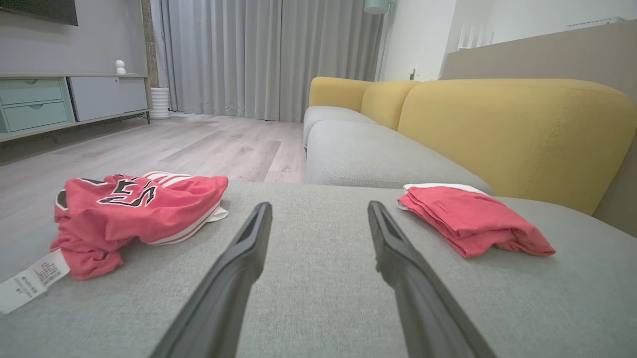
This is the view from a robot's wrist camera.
What is the depth value of the spot at (149, 266)? Answer in centimetres. About 25.2 cm from the camera.
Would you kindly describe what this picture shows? An open two-fingered gripper is over a grey cushioned surface between two red and white pieces of clothing, with a yellow-backed sofa, a low cabinet and grey curtains in the room beyond.
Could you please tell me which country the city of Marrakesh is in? Marrakesh is in Morocco.
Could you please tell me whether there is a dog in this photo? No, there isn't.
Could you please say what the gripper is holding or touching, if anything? It isn't holding anything.
Between the spot at (553, 319) and the folded garment at (468, 219), which is at greater depth? Farther: the folded garment at (468, 219)
